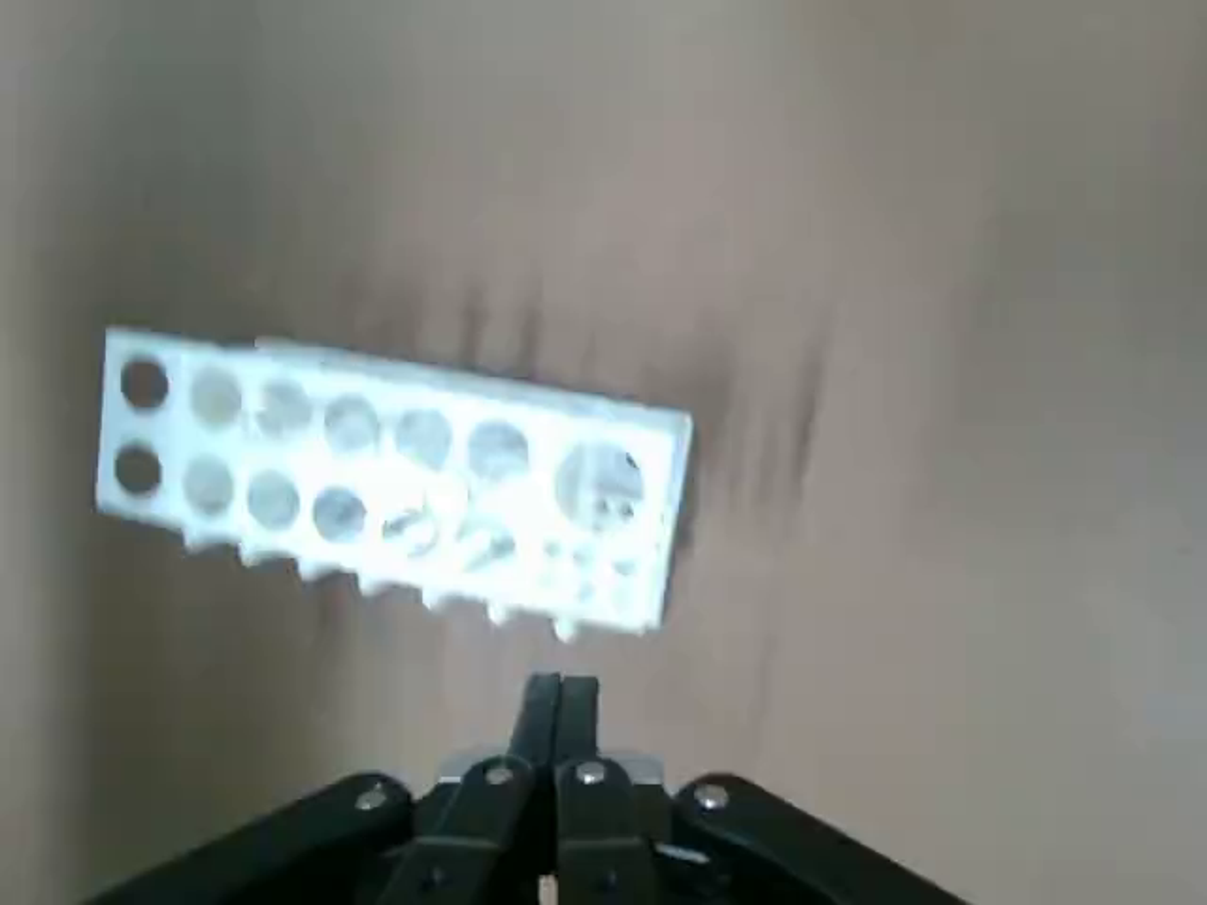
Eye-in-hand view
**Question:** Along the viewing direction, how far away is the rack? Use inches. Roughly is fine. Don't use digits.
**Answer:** ten inches

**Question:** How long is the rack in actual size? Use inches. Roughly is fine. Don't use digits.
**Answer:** nine inches

